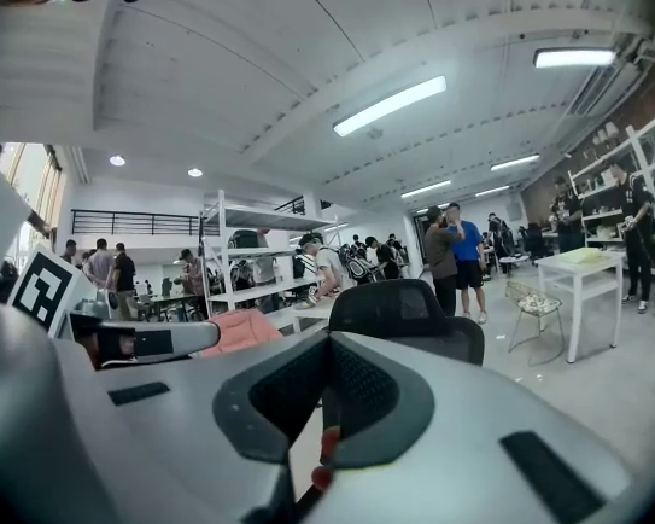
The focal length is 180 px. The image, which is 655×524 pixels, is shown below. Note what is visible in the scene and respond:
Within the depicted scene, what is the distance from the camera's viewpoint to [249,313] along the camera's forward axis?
1.58 meters

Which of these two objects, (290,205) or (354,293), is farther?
(290,205)

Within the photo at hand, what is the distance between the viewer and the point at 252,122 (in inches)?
66.57

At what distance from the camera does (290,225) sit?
2665 mm

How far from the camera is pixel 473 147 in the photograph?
8.404 feet

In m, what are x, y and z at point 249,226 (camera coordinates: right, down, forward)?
(-1.058, -0.466, 2.295)

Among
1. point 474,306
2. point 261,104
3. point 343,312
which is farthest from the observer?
point 474,306

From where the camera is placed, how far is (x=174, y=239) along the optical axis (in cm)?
607.7

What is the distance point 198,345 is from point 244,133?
2580 mm

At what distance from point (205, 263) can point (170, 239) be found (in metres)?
6.59

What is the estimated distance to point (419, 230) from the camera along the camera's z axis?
16.808ft

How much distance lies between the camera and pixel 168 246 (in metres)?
5.91

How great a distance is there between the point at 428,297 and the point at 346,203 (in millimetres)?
4433

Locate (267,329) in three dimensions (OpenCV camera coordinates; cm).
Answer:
(-53.9, 61.0, 156.4)

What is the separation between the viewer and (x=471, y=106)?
1.56 metres

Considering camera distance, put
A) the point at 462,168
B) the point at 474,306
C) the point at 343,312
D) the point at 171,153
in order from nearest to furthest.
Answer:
the point at 343,312 → the point at 171,153 → the point at 474,306 → the point at 462,168

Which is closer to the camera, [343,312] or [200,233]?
[343,312]

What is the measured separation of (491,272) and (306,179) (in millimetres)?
5435

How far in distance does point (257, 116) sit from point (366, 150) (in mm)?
1828

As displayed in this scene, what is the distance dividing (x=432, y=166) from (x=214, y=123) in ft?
13.38

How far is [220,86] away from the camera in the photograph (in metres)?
1.08

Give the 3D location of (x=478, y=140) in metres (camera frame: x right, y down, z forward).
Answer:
(2.776, -2.132, 2.297)

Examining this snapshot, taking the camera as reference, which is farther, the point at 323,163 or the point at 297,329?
the point at 323,163
